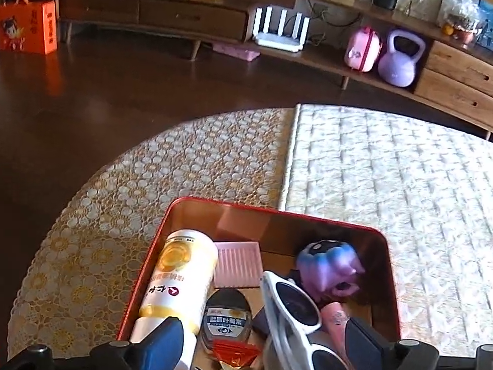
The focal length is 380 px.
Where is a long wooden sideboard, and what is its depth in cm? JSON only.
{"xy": [470, 84], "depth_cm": 144.8}
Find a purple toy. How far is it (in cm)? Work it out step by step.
Location: (328, 265)
Endpoints: (300, 277), (359, 261)
Apparent span = sqrt((359 - 300)^2 + (277 - 261)^2) = 61 px
Physical span ≈ 4.9 cm
Depth = focal length * physical span / apparent span = 380 * 4.9 / 61 = 30.5 cm
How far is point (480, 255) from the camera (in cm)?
40.8
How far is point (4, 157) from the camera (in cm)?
111.3
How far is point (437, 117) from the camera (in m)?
1.66
